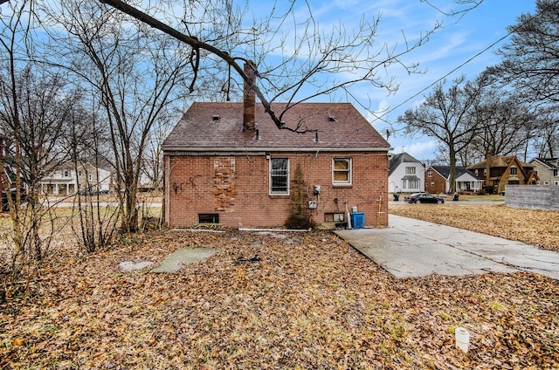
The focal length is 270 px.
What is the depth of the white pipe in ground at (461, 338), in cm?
288.1
